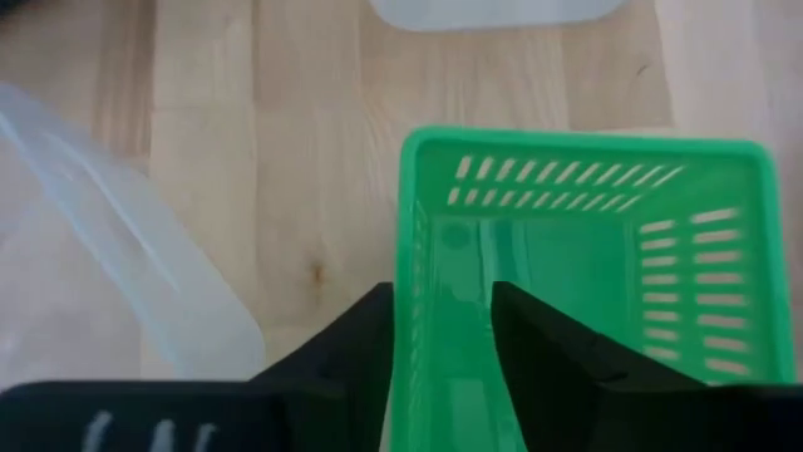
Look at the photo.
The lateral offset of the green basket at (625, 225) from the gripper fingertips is 0.081 m to the right.
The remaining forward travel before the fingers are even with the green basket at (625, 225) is 0.060 m.
